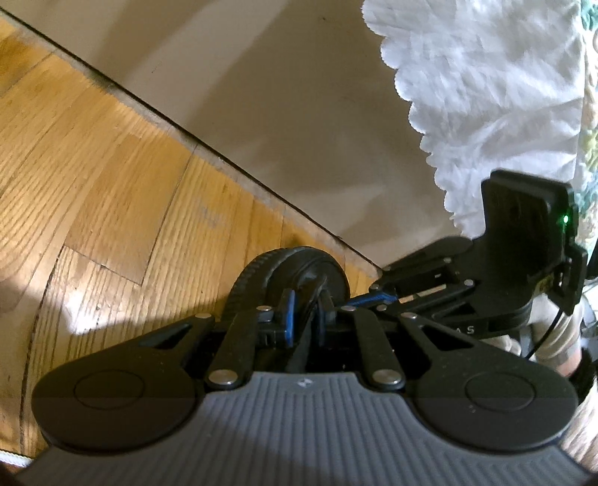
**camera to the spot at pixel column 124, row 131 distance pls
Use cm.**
20.8 centimeters

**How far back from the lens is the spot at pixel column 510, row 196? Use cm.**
15.7 centimeters

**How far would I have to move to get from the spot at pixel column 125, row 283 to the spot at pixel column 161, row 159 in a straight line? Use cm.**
12.3 centimeters

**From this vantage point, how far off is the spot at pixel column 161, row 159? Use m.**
0.235 meters

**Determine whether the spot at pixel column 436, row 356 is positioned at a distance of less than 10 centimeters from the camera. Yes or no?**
yes

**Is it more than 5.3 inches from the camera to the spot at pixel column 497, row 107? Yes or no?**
yes

